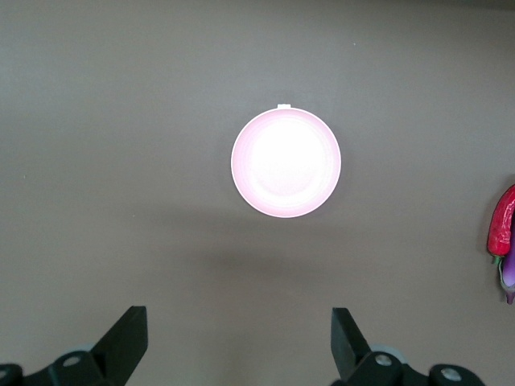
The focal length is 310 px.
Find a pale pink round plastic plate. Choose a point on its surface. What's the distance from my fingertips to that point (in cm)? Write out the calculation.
Where the fingertips would meet: at (240, 314), depth ~ 16.4 cm
Pale pink round plastic plate: at (285, 160), depth ~ 57.9 cm
Forward = object depth - fingertip depth = 57.9 - 16.4 = 41.5 cm
Right of the fingertips ~ 5.7 cm
Down from the fingertips ~ -12.9 cm
Total distance = sqrt(forward**2 + right**2 + down**2) = sqrt(41.5**2 + 5.7**2 + (-12.9)**2) = 43.8 cm
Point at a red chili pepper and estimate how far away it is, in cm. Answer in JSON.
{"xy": [500, 233], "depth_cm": 57.6}
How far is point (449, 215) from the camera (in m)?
0.59
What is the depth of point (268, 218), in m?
0.60
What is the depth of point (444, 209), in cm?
58.7
